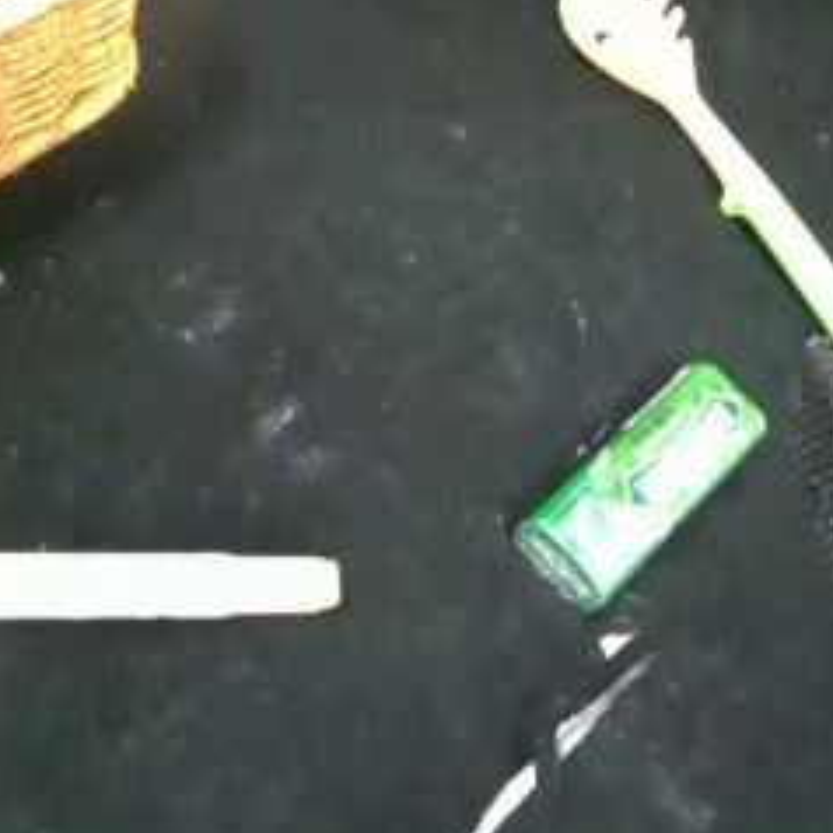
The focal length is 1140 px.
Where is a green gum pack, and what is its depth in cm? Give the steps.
Position in the image: (642, 477)
Endpoints: (605, 446), (682, 522)
Span in pixels = √((682 − 605)² + (522 − 446)²) = 108 px
Real span ≈ 3.0 cm
Depth = focal length × real span / span in pixels = 1140 × 3.0 / 108 = 31.7 cm
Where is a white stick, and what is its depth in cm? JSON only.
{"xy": [131, 589], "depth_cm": 28.6}
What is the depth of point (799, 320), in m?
0.372
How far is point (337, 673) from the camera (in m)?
0.299
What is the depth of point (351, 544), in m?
0.313
